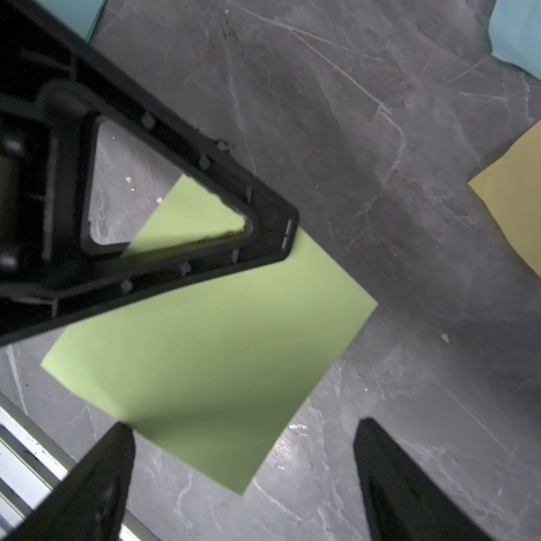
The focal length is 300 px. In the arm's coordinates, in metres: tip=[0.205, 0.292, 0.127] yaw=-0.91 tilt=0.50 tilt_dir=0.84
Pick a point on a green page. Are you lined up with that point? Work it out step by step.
Green page: pixel (202, 363)
Going straight down, the gripper lands at: (236, 432)
Offset right in the picture: about -0.010 m
Offset up in the picture: about 0.023 m
Picture right, in the arm's axes = (cos(yaw), sin(yaw)) = (cos(-0.91), sin(-0.91)) = (0.614, -0.790)
Picture up, in the arm's axes = (-sin(yaw), cos(yaw)) = (0.790, 0.614)
Move = offset right * picture right + offset up * picture up = -0.010 * (0.614, -0.790) + 0.023 * (0.790, 0.614) = (0.012, 0.022) m
Target = tip + move = (0.205, 0.292) + (0.012, 0.022) = (0.217, 0.314) m
Distance to move = sqrt(0.012^2 + 0.022^2) = 0.025 m
Lined up (within 0.02 m)? 0.025 >= 0.02, so no
